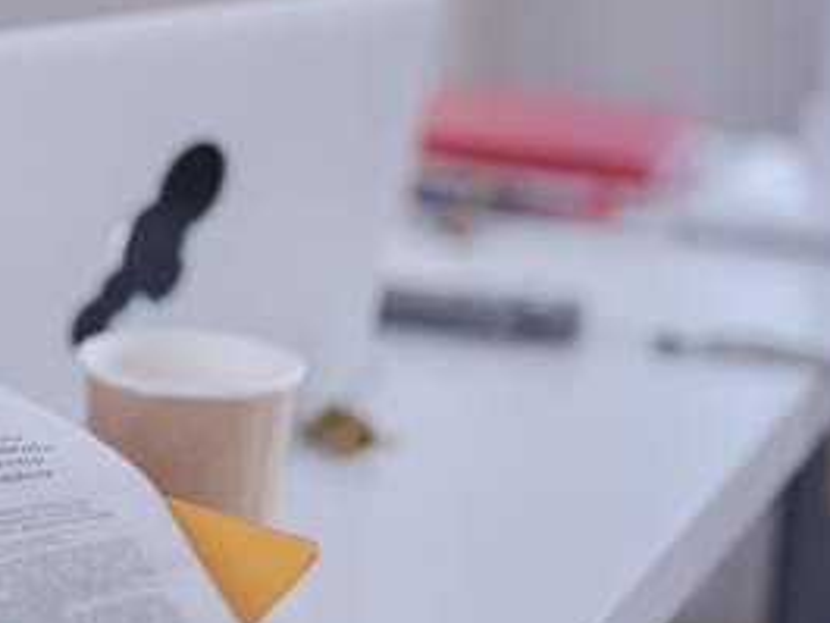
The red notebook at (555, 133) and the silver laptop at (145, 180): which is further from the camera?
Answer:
red notebook
